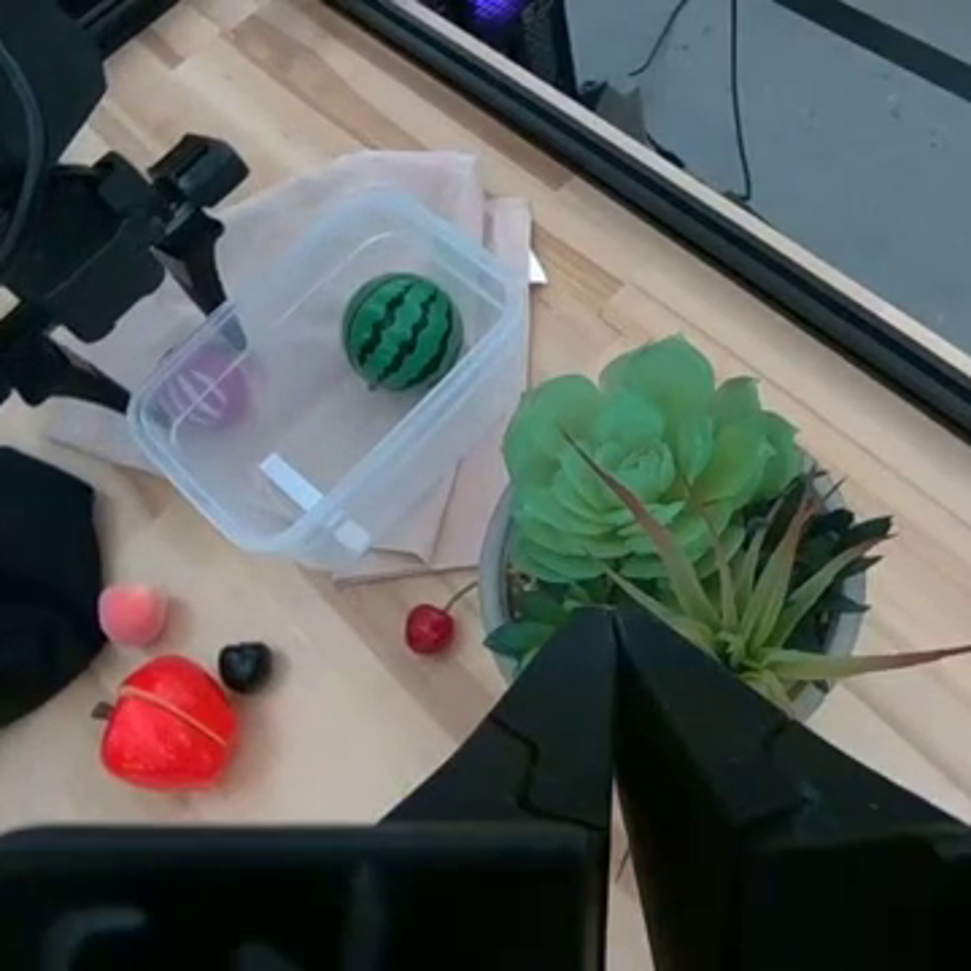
Which half of the picture would contain the succulent, left or right, after a flip that keeps the left and right edges where they are? right
Sliding the succulent straight sideways out of the frame, which way is the shorter trip, right or left? right
